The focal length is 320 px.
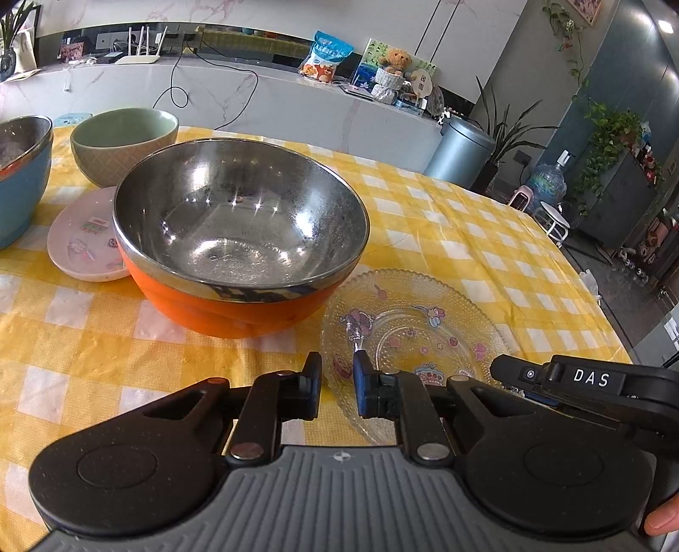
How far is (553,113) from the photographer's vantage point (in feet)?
5.34

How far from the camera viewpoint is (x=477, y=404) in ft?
0.26

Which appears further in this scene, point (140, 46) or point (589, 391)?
point (140, 46)

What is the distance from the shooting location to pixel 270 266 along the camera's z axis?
0.565 feet

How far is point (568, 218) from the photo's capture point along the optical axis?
5.713ft

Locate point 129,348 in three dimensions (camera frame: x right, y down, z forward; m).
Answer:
(-0.113, 0.035, 0.141)

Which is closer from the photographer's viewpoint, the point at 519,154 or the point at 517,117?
the point at 517,117

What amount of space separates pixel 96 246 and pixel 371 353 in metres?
0.20

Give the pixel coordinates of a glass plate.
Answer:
(418, 327)

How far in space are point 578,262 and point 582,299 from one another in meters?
2.06

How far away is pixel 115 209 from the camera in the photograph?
108 mm

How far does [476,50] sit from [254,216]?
188.4cm

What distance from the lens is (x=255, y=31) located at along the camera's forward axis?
3.678 ft

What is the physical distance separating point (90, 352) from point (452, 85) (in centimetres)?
194.0

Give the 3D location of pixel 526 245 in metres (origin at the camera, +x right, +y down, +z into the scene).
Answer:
(0.290, -0.061, 0.429)

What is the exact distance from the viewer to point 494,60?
134.4cm

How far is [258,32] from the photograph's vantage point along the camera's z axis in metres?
1.13

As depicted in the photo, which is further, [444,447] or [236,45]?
[236,45]

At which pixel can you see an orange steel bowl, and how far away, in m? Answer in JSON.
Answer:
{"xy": [238, 238], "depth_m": 0.176}
